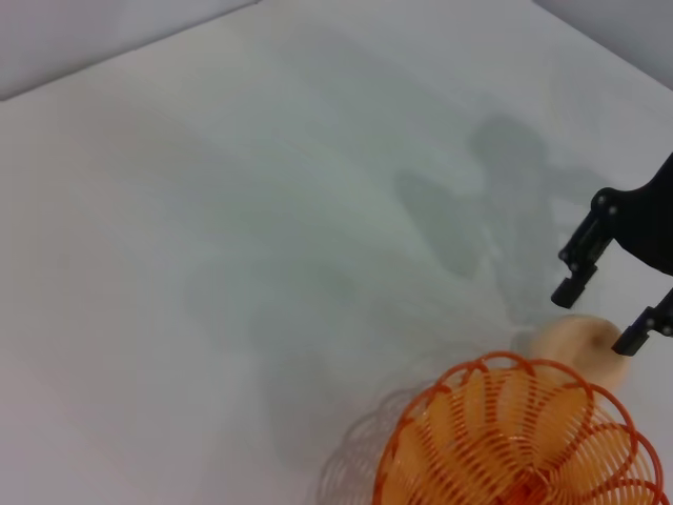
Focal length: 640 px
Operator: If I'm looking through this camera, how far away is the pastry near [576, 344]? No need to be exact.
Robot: The depth is 40 cm.
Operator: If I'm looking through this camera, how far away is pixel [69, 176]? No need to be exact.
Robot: The depth is 40 cm.
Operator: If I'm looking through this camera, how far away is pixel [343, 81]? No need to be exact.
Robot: The depth is 57 cm.
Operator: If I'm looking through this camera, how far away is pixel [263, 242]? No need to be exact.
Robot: The depth is 41 cm.
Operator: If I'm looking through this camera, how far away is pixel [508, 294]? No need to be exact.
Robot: The depth is 46 cm.
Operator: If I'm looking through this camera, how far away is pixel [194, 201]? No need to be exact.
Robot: The depth is 42 cm.
